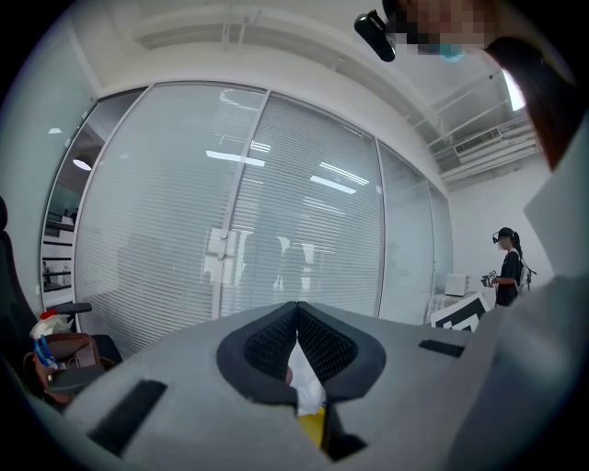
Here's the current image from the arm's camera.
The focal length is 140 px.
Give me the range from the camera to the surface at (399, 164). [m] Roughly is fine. 1.26m
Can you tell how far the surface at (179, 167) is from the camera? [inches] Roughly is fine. 23in
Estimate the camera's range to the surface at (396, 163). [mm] 1231mm
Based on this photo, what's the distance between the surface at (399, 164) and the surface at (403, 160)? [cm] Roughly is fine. 17cm
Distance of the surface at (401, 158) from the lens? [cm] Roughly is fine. 131cm
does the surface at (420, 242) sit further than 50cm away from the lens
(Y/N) Y
